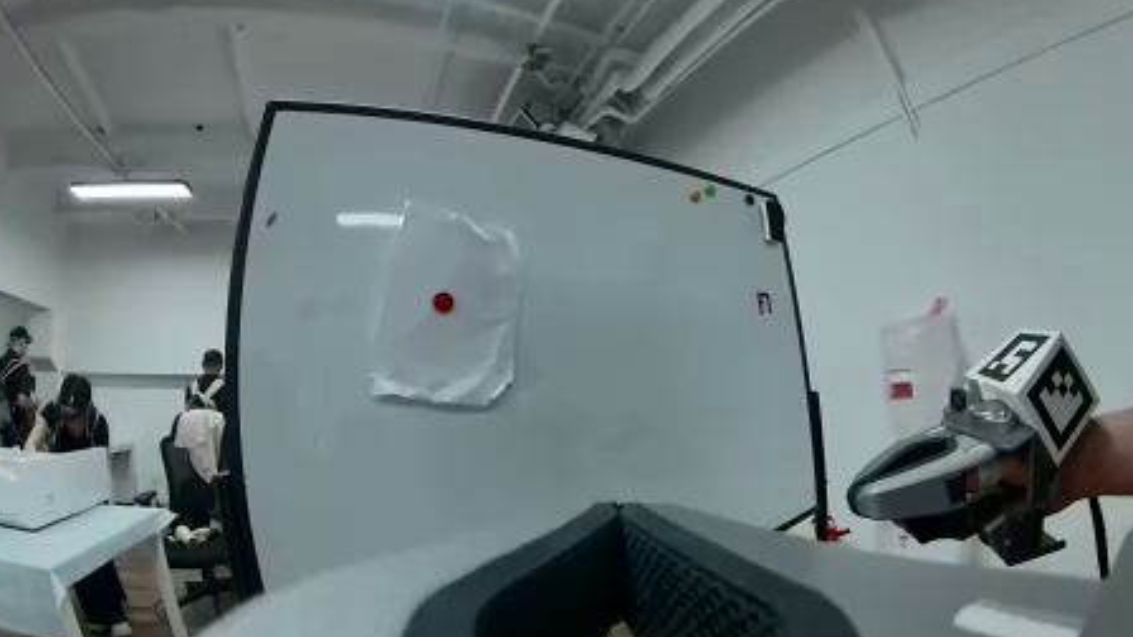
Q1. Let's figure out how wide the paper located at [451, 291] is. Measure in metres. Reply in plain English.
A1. The span of the paper located at [451, 291] from edge to edge is 0.208m.

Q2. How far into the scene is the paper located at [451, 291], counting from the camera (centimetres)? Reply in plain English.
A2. The camera sees the paper located at [451, 291] at a depth of 56.2cm.

